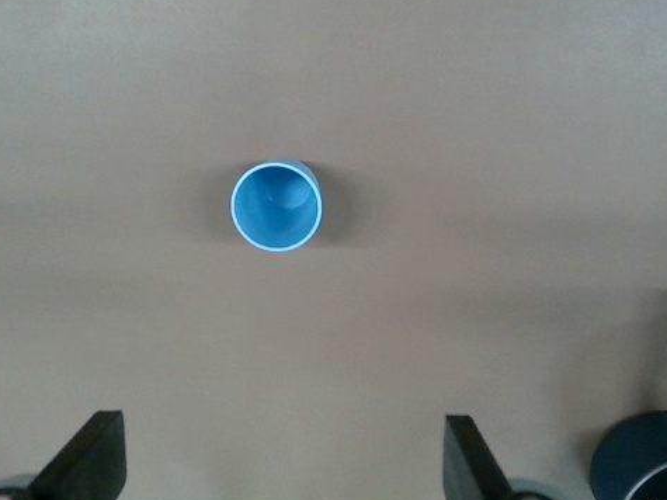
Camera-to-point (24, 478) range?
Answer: 69.2 centimeters
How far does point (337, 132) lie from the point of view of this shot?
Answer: 55.0 centimeters
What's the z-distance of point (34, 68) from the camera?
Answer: 53.8 centimeters
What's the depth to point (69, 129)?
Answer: 55.6 centimeters
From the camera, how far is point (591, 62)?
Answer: 52.2 centimeters
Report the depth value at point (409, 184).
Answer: 56.4 centimeters
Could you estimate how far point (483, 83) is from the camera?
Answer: 53.1 centimeters
